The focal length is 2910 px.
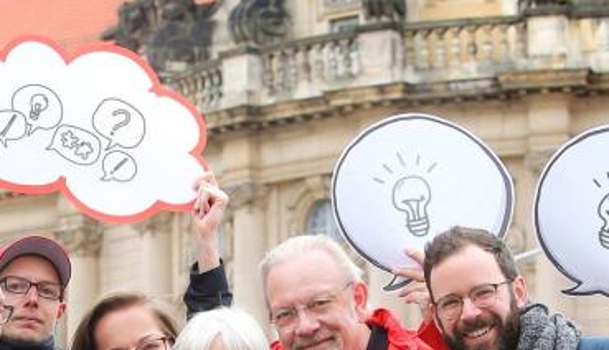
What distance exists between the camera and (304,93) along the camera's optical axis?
39.4 m

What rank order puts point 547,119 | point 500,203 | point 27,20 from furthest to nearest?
point 27,20 > point 547,119 > point 500,203

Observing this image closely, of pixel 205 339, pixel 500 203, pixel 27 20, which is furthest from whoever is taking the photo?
pixel 27 20

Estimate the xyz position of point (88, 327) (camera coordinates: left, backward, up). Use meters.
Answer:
(0.63, -8.46, -0.44)

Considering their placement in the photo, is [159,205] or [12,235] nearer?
[159,205]

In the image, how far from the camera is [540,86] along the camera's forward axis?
125ft

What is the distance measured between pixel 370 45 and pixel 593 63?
296 centimetres

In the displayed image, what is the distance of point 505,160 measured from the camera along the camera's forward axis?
3859 centimetres

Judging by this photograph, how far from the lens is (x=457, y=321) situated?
762 centimetres

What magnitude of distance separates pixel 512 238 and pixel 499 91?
86.8 inches

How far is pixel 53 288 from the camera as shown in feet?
29.1

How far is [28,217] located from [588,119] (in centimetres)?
997

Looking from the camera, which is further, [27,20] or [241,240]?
[27,20]

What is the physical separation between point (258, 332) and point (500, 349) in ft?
2.09

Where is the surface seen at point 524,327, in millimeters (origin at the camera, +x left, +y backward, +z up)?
(-576, -7648, -401)

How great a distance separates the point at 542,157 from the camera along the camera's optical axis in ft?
125

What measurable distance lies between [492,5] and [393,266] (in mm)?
30346

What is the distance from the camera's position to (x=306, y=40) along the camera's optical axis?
39.5 meters

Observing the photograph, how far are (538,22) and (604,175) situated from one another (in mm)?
30161

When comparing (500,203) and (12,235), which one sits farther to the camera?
(12,235)

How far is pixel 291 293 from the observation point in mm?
8216

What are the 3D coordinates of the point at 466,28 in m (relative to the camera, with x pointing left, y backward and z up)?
(-2.14, -38.74, 1.94)

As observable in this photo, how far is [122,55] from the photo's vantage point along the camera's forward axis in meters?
9.76
